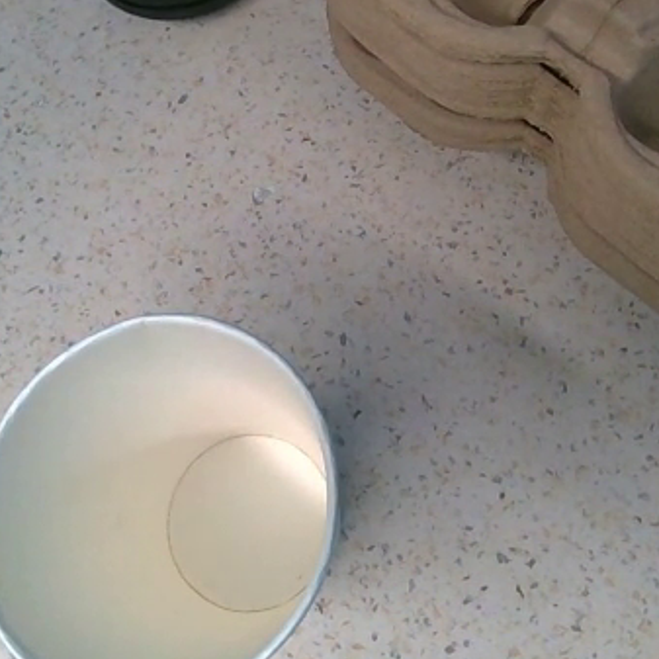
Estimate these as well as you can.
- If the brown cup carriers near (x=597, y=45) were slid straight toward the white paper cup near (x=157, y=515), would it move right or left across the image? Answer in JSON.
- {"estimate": "left"}
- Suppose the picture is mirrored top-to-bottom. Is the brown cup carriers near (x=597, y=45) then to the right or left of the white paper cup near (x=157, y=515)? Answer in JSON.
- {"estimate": "right"}
